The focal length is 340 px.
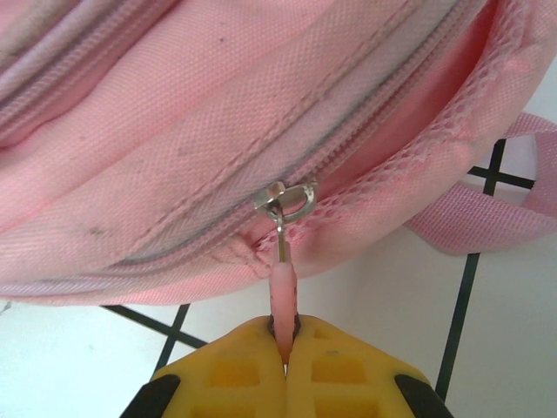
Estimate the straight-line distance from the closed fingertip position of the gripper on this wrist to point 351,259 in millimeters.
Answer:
51

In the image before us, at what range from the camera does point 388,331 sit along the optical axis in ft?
0.411

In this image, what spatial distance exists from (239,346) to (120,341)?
90mm

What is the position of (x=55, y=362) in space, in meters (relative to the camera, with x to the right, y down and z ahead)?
(-0.094, 0.063, 0.143)

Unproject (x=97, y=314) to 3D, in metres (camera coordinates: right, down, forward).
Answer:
(-0.077, 0.043, 0.145)

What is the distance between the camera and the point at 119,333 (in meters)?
0.141

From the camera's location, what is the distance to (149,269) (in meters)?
0.086

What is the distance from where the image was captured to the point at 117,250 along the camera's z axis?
0.075 metres

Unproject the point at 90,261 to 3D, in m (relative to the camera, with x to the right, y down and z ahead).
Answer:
(-0.042, 0.011, 0.075)

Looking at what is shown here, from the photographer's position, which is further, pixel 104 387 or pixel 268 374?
pixel 104 387

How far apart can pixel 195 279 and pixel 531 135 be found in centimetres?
13.9

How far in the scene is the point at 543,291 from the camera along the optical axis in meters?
0.121

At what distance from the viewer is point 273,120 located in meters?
0.072

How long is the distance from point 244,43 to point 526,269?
0.123 meters

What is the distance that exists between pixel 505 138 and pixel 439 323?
0.078 meters

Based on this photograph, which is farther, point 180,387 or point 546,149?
point 546,149

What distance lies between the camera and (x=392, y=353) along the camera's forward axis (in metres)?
0.123

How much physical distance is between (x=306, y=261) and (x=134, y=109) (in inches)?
2.61

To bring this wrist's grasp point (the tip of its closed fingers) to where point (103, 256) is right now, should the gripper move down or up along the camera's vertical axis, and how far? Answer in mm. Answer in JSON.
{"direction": "up", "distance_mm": 25}

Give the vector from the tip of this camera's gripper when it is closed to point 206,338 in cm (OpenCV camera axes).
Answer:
(-3.0, 1.5, 4.2)

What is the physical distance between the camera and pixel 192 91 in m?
0.072

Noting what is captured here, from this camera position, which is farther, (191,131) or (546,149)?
(546,149)

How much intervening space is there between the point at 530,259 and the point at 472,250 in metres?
0.020

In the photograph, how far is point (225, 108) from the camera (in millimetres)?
70

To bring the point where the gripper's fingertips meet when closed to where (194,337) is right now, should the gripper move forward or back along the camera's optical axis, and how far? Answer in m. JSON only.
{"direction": "forward", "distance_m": 0.043}
